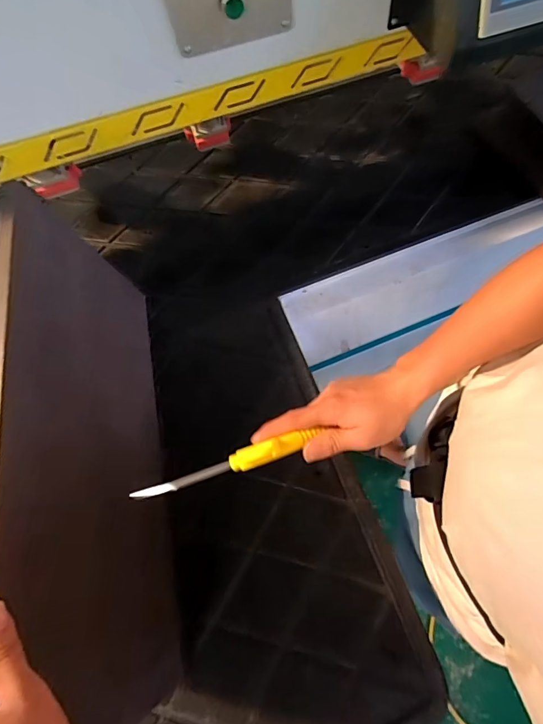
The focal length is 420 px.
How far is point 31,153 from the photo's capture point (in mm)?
562

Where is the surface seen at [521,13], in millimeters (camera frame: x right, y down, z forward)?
(324, -451, 454)

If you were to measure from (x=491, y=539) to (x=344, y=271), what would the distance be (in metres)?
0.526

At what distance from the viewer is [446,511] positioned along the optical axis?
0.414m

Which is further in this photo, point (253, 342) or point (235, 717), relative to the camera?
point (253, 342)

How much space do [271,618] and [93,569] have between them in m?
0.228

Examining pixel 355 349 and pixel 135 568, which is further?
pixel 355 349

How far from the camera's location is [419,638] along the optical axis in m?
0.554

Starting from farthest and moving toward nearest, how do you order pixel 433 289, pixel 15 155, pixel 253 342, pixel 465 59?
pixel 433 289
pixel 253 342
pixel 15 155
pixel 465 59

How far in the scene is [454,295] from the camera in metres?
0.841

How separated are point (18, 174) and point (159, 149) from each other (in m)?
0.344

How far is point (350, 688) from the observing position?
1.824 feet

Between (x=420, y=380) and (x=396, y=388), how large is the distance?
2.6 centimetres

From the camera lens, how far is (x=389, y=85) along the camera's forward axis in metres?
0.856

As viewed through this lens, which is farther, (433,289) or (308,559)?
(433,289)

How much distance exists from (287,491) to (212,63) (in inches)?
23.43

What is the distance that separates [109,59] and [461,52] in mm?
447

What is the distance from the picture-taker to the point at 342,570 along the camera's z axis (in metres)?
0.594

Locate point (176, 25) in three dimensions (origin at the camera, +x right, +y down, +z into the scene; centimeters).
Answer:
(-11.0, -40.0, 46.4)

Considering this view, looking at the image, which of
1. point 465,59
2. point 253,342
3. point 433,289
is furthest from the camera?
point 433,289

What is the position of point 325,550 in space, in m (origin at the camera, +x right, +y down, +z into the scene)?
(0.080, 0.245, 0.603)

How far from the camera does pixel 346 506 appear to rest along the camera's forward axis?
621 millimetres

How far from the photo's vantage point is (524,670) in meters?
0.361
